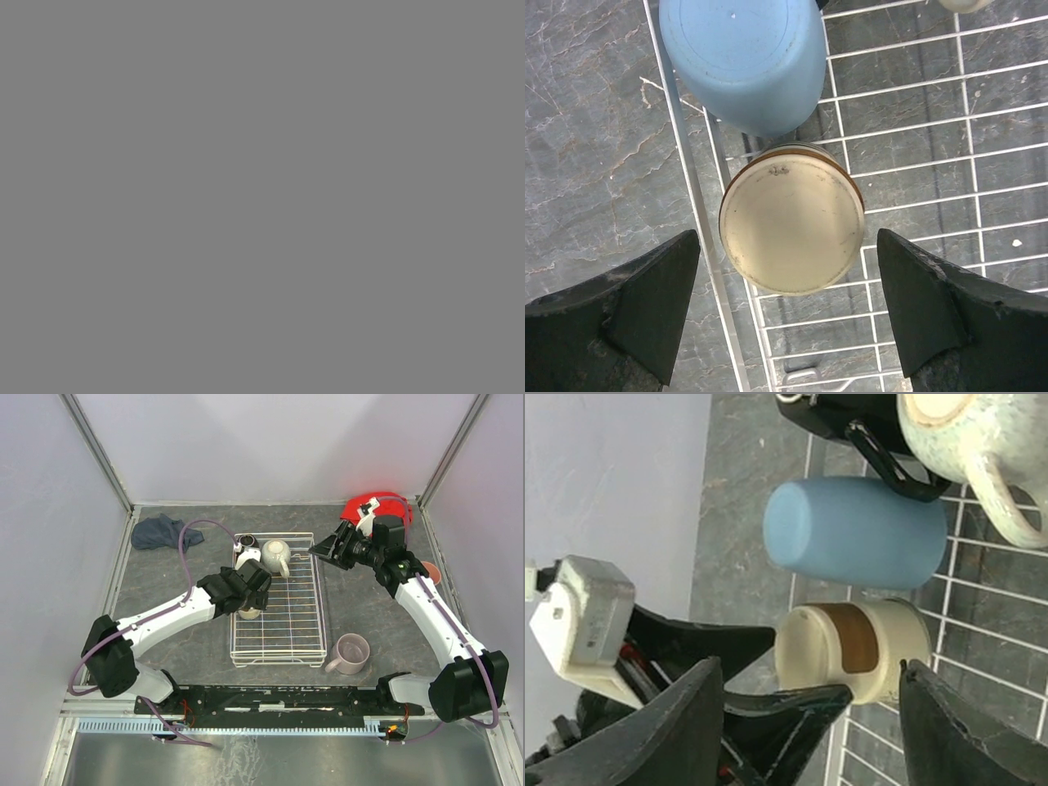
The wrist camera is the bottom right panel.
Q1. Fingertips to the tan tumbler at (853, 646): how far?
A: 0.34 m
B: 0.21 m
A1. B

